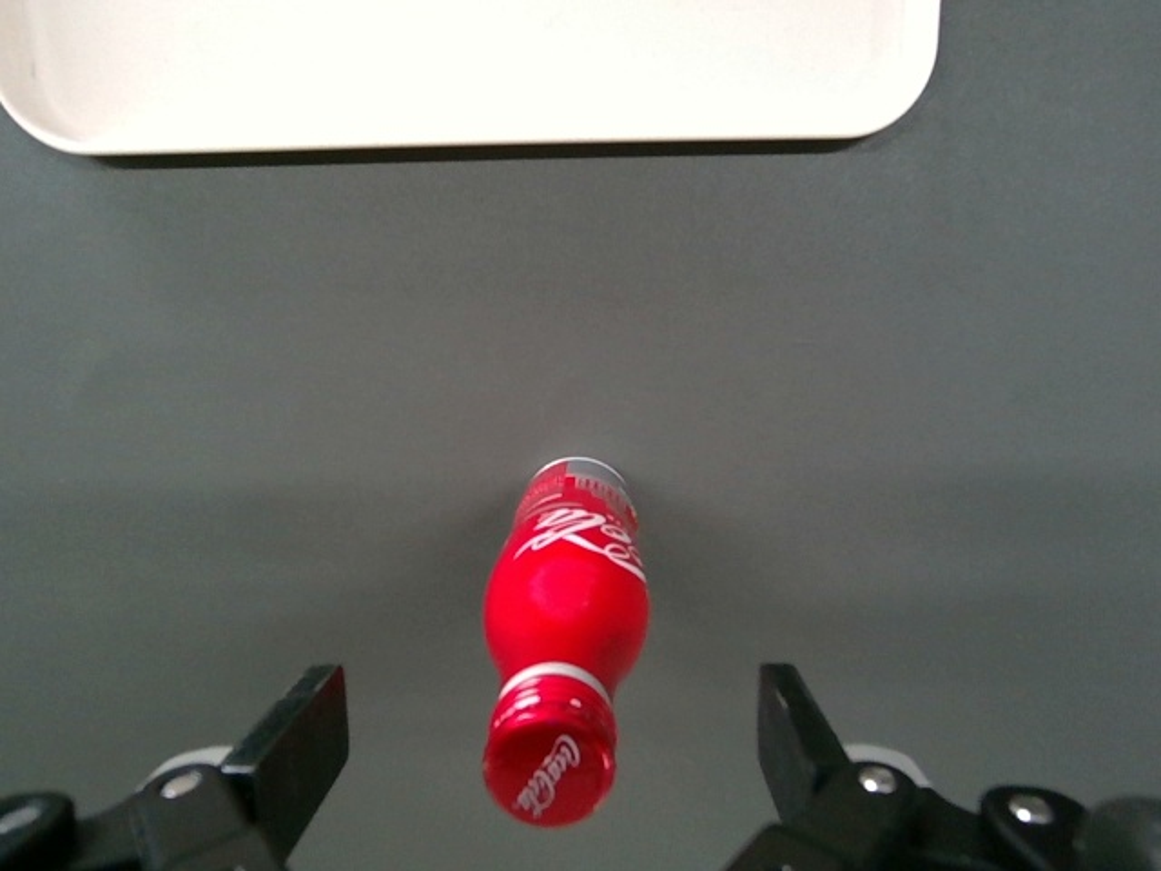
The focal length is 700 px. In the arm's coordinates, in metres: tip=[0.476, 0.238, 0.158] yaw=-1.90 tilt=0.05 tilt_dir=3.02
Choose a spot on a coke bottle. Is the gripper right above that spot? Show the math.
Coke bottle: at (566, 599)
Spot straight below the gripper: (546, 662)
Offset right in the picture ≈ 0.004 m
Offset up in the picture ≈ 0.004 m
Picture right, in the arm's axes = (cos(yaw), sin(yaw)) = (cos(-1.90), sin(-1.90)) = (-0.323, -0.946)
Picture up, in the arm's axes = (-sin(yaw), cos(yaw)) = (0.946, -0.323)
Move = offset right * picture right + offset up * picture up = 0.004 * (-0.323, -0.946) + 0.004 * (0.946, -0.323) = (0.002, -0.005) m
Target = tip + move = (0.476, 0.238) + (0.002, -0.005) = (0.478, 0.233) m
Distance to move = sqrt(0.002^2 + (-0.005)^2) = 0.005 m
Lined up (within 0.02 m)? 0.005 < 0.02, so yes
